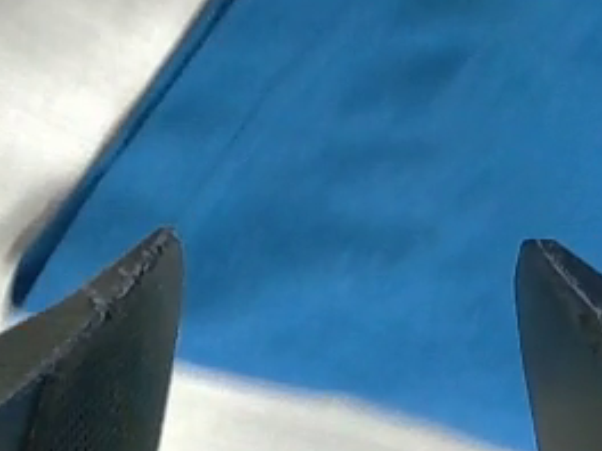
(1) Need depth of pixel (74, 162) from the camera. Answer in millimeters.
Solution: The camera is 203 millimeters from pixel (74, 162).
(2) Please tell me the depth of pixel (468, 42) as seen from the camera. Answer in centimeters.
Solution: 20.9 centimeters.
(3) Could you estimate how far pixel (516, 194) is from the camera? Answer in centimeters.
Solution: Close to 24.8 centimeters.
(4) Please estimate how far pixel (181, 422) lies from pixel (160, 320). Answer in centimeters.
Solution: Roughly 14.5 centimeters.
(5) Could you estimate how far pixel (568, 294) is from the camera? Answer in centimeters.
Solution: I'd say 11.1 centimeters.
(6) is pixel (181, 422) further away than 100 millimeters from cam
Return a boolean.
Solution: true
